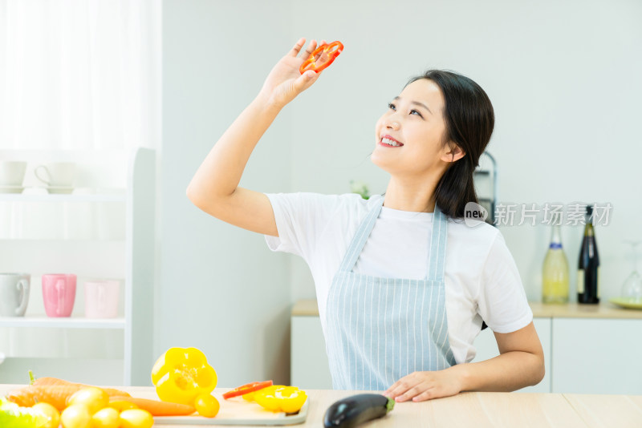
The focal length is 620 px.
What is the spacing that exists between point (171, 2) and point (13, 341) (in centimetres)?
128

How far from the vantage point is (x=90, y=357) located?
2.12 m

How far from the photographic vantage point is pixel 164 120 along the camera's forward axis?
208 centimetres

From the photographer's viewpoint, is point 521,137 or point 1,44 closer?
point 1,44

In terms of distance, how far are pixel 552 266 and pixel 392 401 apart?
85.3 inches

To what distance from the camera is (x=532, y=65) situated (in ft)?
9.94

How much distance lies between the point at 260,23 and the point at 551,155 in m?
1.52

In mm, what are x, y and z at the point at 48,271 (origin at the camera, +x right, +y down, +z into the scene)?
(-947, 199, 2164)

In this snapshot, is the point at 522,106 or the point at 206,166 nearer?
the point at 206,166

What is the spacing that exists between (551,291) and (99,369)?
2.00 m

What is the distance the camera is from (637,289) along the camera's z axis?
2.79 m

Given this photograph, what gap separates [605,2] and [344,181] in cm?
153

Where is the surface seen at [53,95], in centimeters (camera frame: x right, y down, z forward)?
(-93, -41, 215)

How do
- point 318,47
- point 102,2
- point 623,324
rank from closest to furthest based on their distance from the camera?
1. point 318,47
2. point 102,2
3. point 623,324

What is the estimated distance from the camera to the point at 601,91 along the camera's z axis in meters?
3.01

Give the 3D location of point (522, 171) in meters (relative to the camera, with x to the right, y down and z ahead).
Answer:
(0.98, -0.21, 3.03)

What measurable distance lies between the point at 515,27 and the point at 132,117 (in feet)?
6.29

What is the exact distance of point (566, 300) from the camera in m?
2.93

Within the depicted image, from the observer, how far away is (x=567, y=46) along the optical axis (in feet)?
9.91

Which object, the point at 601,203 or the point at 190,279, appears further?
the point at 601,203

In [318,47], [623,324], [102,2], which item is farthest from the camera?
[623,324]

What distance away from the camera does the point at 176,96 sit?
2113 mm

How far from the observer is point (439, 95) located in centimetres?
146
